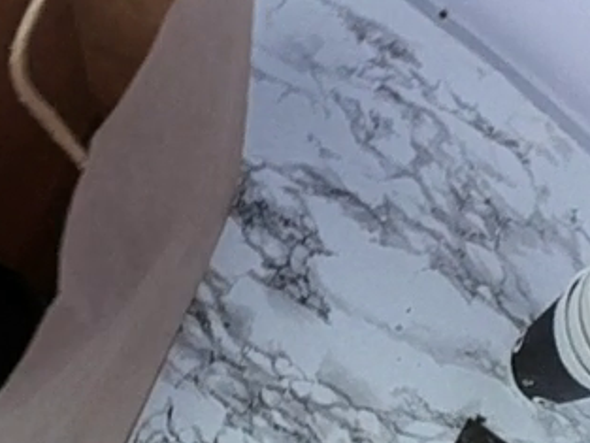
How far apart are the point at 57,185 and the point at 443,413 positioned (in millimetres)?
333

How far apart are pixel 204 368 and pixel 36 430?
0.27 m

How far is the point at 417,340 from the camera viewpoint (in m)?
0.50

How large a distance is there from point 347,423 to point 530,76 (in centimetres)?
40.5

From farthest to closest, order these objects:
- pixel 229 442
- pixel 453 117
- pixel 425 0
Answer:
1. pixel 425 0
2. pixel 453 117
3. pixel 229 442

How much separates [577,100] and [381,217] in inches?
10.53

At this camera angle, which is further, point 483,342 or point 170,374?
point 483,342

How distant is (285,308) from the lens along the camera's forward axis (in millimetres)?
496

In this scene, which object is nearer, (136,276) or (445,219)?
(136,276)

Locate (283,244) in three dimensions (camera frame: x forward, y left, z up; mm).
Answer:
(520, 9, -18)

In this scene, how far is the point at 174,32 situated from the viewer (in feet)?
0.70

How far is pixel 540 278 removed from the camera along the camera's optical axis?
1.784 feet

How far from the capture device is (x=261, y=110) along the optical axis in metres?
0.57

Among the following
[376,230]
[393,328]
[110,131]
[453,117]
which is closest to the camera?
[110,131]

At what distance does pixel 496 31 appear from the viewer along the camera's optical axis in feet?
2.16

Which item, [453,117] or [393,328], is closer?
[393,328]

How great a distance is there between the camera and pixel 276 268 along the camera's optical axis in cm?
51.0

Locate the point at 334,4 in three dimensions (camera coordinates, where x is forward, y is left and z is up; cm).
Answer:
(64.9, -4.5, 22.1)

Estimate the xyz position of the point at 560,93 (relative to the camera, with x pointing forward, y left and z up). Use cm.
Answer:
(64.1, -28.3, 12.5)

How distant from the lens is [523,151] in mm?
601

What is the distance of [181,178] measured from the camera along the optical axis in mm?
266

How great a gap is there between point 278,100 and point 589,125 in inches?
13.05

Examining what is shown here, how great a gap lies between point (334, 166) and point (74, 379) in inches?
15.04
